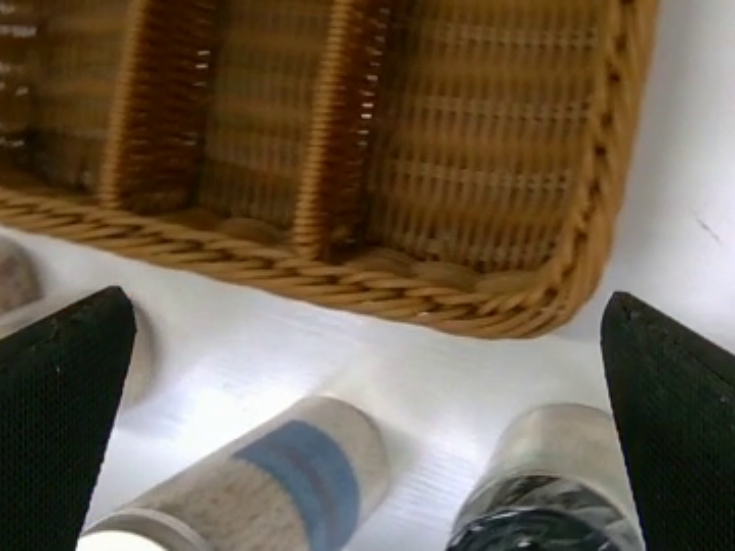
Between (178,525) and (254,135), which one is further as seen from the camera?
(254,135)

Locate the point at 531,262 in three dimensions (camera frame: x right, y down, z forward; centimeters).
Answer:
(6.5, -0.6, 31.4)

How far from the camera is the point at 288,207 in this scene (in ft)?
1.142

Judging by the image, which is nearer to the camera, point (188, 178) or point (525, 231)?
point (525, 231)

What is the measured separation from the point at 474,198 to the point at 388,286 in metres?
0.063

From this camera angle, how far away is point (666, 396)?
0.365 feet

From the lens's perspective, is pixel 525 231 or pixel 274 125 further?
pixel 274 125

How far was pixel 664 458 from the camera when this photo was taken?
113 millimetres

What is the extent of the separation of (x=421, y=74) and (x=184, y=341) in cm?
16.6

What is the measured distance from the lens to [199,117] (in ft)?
1.159

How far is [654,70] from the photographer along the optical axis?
0.988ft

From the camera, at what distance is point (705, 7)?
0.293 m

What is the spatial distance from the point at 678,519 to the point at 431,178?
228 mm

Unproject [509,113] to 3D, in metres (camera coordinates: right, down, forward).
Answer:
(0.056, -0.065, 0.313)

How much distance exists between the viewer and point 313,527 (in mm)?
275

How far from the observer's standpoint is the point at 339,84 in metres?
0.285

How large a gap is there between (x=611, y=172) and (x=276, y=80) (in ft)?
0.520

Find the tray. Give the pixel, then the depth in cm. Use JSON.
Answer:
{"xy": [501, 27], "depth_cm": 31.1}
